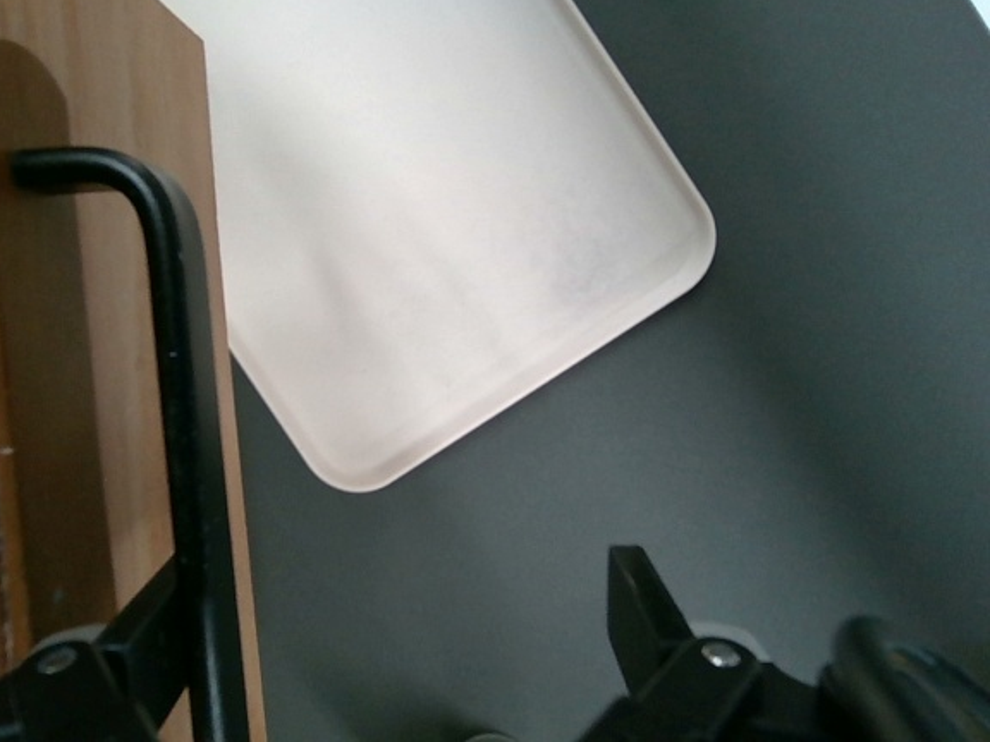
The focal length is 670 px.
**Question:** In which lateral direction, left or right, does the handle bar at pixel 174,349 sit relative to the gripper?
**Answer:** Left

**Question:** How far must I push the gripper forward so the fingertips line up with the tray at pixel 440,210? Spell it out.
**Answer:** Twenty-four centimetres

**Question:** Given the wrist camera frame, should the end effector be moved up or down to point directly at the handle bar at pixel 174,349?
**Answer:** Up

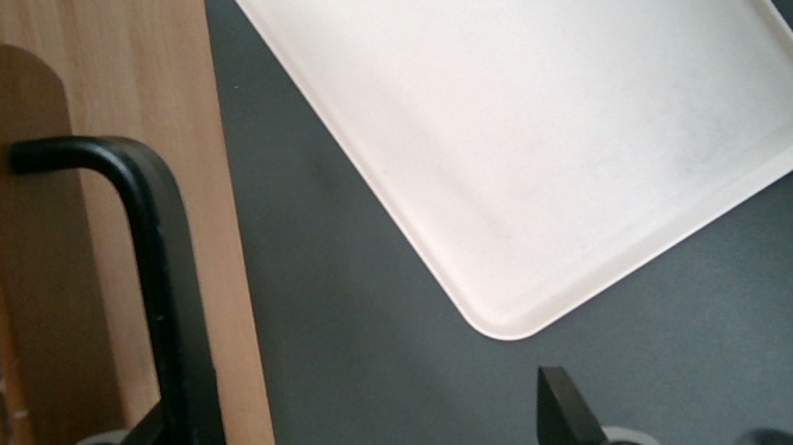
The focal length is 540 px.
**Question:** In which lateral direction, left or right, does the handle at pixel 161,274 sit relative to the gripper?
**Answer:** Left

**Question:** Given the wrist camera frame, should the end effector be moved up or down to point directly at the handle at pixel 161,274?
**Answer:** Up

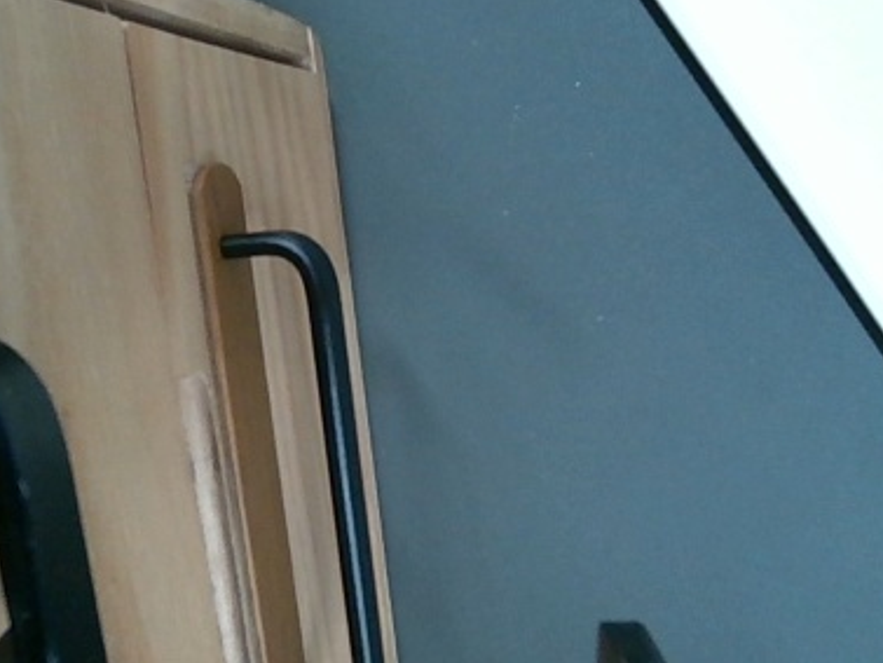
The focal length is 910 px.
**Question:** In which lateral direction, left or right, does the bottom drawer at pixel 286,186 sit relative to the gripper?
**Answer:** Left

**Question:** Given the wrist camera frame, should the end effector be moved up or down to point directly at the bottom drawer at pixel 286,186?
**Answer:** Up

